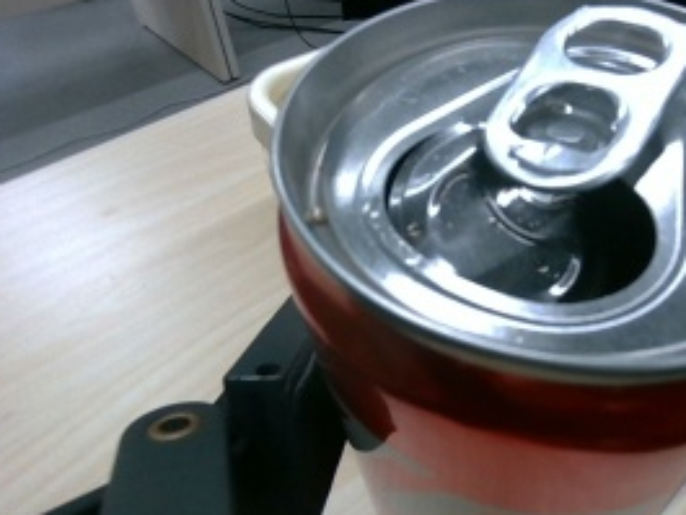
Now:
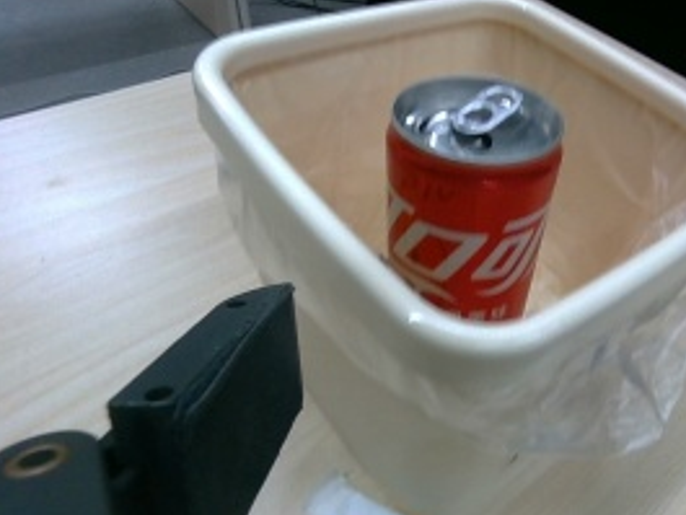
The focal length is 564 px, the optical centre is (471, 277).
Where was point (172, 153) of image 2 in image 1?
[203, 175]
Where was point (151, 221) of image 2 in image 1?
[196, 234]
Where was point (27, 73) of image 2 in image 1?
[26, 124]
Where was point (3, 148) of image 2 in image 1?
[58, 188]
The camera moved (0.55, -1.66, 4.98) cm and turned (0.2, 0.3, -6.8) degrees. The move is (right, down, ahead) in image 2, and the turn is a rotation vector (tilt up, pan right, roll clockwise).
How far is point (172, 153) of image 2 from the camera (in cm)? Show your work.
Match in image 1: (203, 175)
Lens distortion: small
Without the rotation = (203, 175) rotated by (-0.2, -0.3, 6.8) degrees = (213, 146)
Disparity in x = 213 - 172 = 41 px
Pixels from centre = 213 - 471 = -258 px
Depth = (focal length × move right - pixels from centre × move ahead) / disparity = (564 × 0.55 - (-258) × 4.98) / 41 = (310.2 - (-1284.84)) / 41 = 1595.04 / 41 = 38.9 cm
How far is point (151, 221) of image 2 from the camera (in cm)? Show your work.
Match in image 1: (196, 234)
Lens distortion: small
Without the rotation = (196, 234) rotated by (-0.2, -0.3, 6.8) degrees = (199, 203)
Disparity in x = 199 - 151 = 48 px
Pixels from centre = 199 - 471 = -272 px
Depth = (focal length × move right - pixels from centre × move ahead) / disparity = (564 × 0.55 - (-272) × 4.98) / 48 = (310.2 - (-1354.56)) / 48 = 1664.76 / 48 = 34.7 cm
